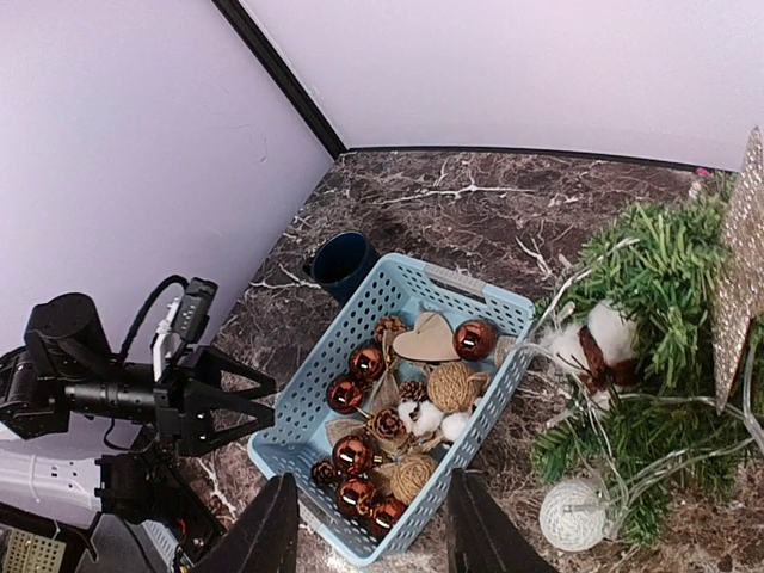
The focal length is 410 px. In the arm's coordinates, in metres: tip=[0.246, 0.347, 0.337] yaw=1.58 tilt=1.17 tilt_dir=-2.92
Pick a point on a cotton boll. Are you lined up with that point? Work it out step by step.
Cotton boll: at (611, 328)
Where the gripper would land, going straight down: (526, 533)
Error right in the picture ~ 0.084 m
Error up in the picture ~ 0.073 m
Picture right, in the arm's axes = (cos(yaw), sin(yaw)) = (cos(1.58), sin(1.58)) = (-0.009, 1.000)
Picture up, in the arm's axes = (-sin(yaw), cos(yaw)) = (-1.000, -0.009)
Move = error right * picture right + error up * picture up = 0.084 * (-0.009, 1.000) + 0.073 * (-1.000, -0.009) = (-0.074, 0.083) m
Goal = tip + move = (0.246, 0.347) + (-0.074, 0.083) = (0.172, 0.430) m
Length of the move = sqrt((-0.074)**2 + 0.083**2) = 0.111 m
Lined up (within 0.02 m)? 0.111 >= 0.02, so no
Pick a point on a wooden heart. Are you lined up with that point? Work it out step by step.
Wooden heart: at (427, 343)
Where the gripper would land, going straight down: (526, 533)
Error right in the picture ~ -0.078 m
Error up in the picture ~ 0.228 m
Picture right, in the arm's axes = (cos(yaw), sin(yaw)) = (cos(1.58), sin(1.58)) = (-0.009, 1.000)
Picture up, in the arm's axes = (-sin(yaw), cos(yaw)) = (-1.000, -0.009)
Move = error right * picture right + error up * picture up = -0.078 * (-0.009, 1.000) + 0.228 * (-1.000, -0.009) = (-0.227, -0.080) m
Goal = tip + move = (0.246, 0.347) + (-0.227, -0.080) = (0.019, 0.267) m
Length of the move = sqrt((-0.227)**2 + (-0.080)**2) = 0.241 m
Lined up (within 0.02 m)? 0.241 >= 0.02, so no
